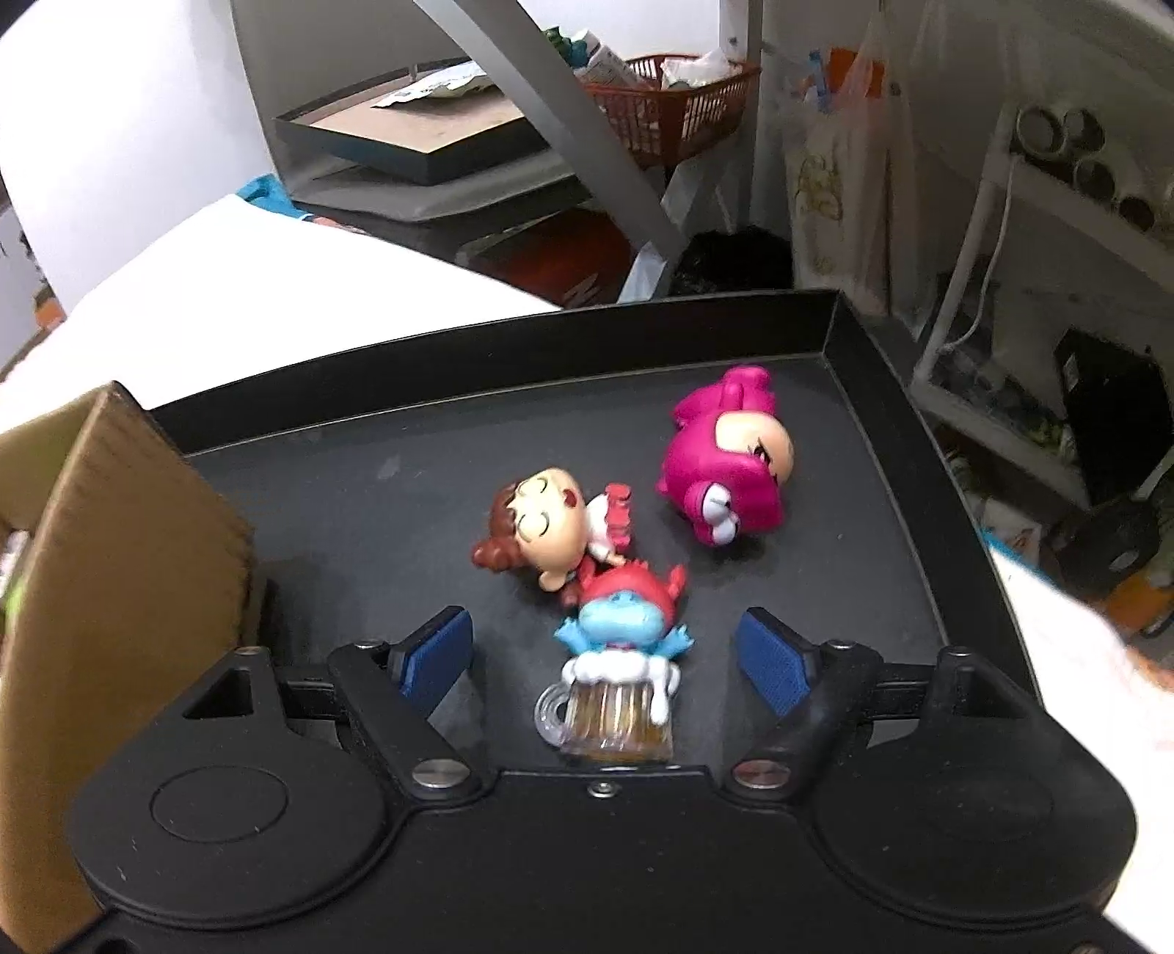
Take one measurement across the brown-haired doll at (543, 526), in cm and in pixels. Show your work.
Actual span ≈ 3.9 cm
Edge pixels: (489, 513), (626, 548)
Span in pixels = √((626 - 489)² + (548 - 513)²) = 141 px
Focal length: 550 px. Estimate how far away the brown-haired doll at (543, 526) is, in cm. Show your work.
Distance from the camera = focal length · actual span / span in pixels = 550 · 3.9 / 141 = 15.2 cm
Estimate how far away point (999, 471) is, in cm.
51.9
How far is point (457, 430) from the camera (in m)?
0.203
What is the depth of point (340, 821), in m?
0.044
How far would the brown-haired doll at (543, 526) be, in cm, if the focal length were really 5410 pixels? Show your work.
Distance from the camera = focal length · actual span / span in pixels = 5410 · 3.9 / 141 = 149.6 cm
